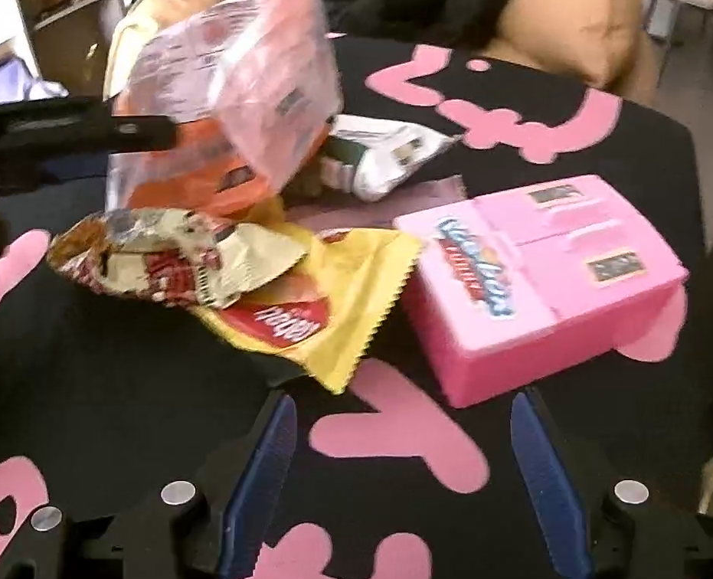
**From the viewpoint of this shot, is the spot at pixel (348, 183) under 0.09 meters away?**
no

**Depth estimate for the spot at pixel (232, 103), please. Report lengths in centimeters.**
I'd estimate 18.8 centimeters.

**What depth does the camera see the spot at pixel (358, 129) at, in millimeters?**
The camera is 232 millimeters from the spot at pixel (358, 129).

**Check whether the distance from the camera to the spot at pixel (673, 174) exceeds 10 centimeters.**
yes

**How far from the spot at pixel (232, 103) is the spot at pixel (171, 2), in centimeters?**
~54.0 centimeters

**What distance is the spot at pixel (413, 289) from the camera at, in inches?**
It's 7.3 inches away.

